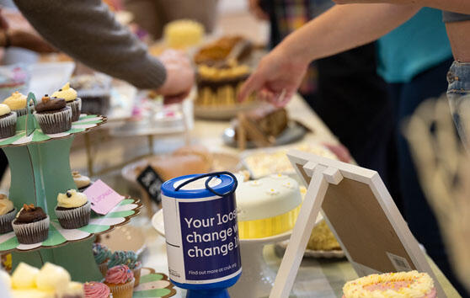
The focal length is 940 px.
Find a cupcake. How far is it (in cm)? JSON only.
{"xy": [72, 210], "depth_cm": 171.6}
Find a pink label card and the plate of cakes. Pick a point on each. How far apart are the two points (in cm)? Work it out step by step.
Pink label card: pixel (102, 197), depth ≈ 179.9 cm
Plate of cakes: pixel (264, 128), depth ≈ 288.7 cm
Difference across the image ≈ 37.9 cm
Depth difference = 288.7 - 179.9 = 108.8 cm
Distance = sqrt(difference across the image^2 + depth difference^2) = sqrt(37.9^2 + 108.8^2) = 115.2 cm
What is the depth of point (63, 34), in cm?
220.7
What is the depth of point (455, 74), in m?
1.741
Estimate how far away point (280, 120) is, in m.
2.977
